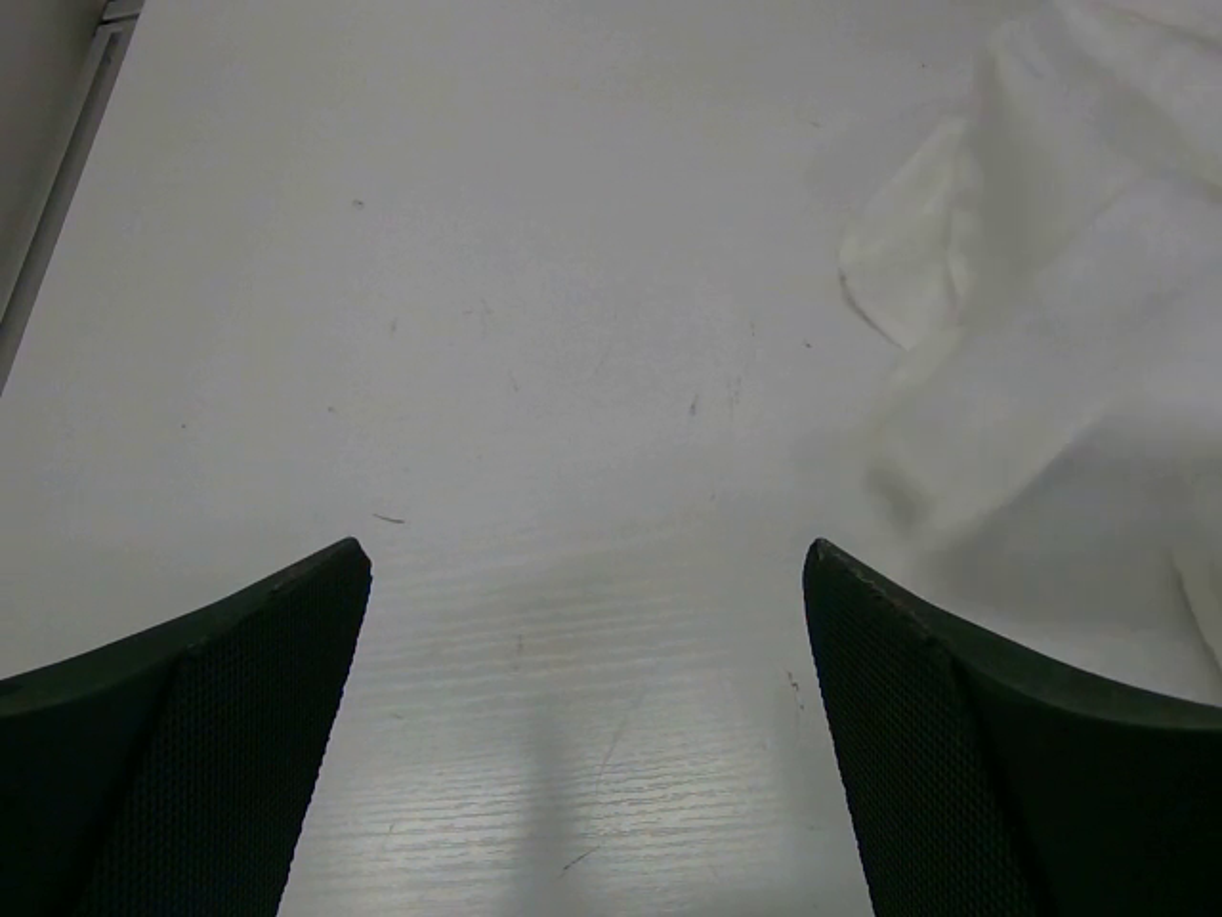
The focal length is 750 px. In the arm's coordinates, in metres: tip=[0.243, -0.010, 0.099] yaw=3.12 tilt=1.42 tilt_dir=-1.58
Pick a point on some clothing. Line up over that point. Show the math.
Clothing: pixel (1070, 383)
Spot straight below the gripper: (622, 670)
Gap right in the image ≈ 0.152 m
Gap up in the image ≈ 0.090 m
Image right, in the arm's axes = (cos(yaw), sin(yaw)) = (cos(3.12), sin(3.12)) = (-1.000, 0.022)
Image up, in the arm's axes = (-sin(yaw), cos(yaw)) = (-0.022, -1.000)
Move = gap right × image right + gap up × image up = 0.152 × (-1.000, 0.022) + 0.090 × (-0.022, -1.000) = (-0.154, -0.087) m
Target = tip + move = (0.243, -0.010) + (-0.154, -0.087) = (0.089, -0.097) m
Length of the move = √((-0.154)² + (-0.087)²) = 0.177 m
Lined up before the move (within 0.02 m)? 0.177 ≥ 0.02, so no
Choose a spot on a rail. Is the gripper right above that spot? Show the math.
Rail: pixel (67, 153)
Spot straight below the gripper: (622, 670)
Gap right in the image ≈ -0.294 m
Gap up in the image ≈ 0.280 m
Image right, in the arm's axes = (cos(yaw), sin(yaw)) = (cos(3.12), sin(3.12)) = (-1.000, 0.022)
Image up, in the arm's axes = (-sin(yaw), cos(yaw)) = (-0.022, -1.000)
Move = gap right × image right + gap up × image up = -0.294 × (-1.000, 0.022) + 0.280 × (-0.022, -1.000) = (0.288, -0.286) m
Target = tip + move = (0.243, -0.010) + (0.288, -0.286) = (0.531, -0.296) m
Length of the move = √(0.288² + (-0.286)²) = 0.406 m
Lined up (within 0.02 m)? 0.406 ≥ 0.02, so no
